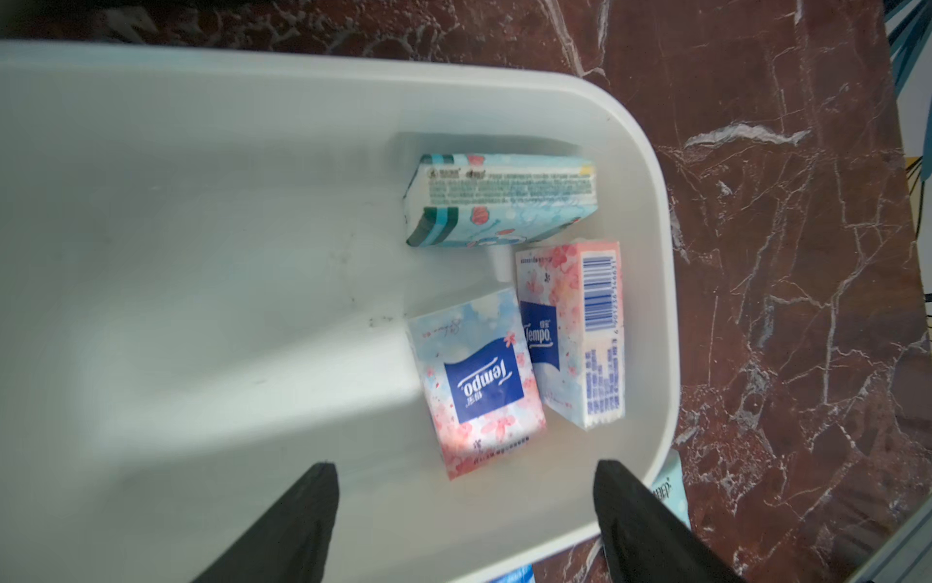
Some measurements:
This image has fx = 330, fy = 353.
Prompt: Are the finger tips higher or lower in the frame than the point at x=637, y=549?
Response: In the frame, the finger tips appear higher than the point at x=637, y=549.

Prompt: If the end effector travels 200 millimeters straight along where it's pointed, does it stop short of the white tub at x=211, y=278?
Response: No

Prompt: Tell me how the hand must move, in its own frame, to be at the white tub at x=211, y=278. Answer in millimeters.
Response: Move 109 millimeters left, 29 millimeters up and 65 millimeters forward.

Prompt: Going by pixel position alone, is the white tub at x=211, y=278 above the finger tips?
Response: Yes.

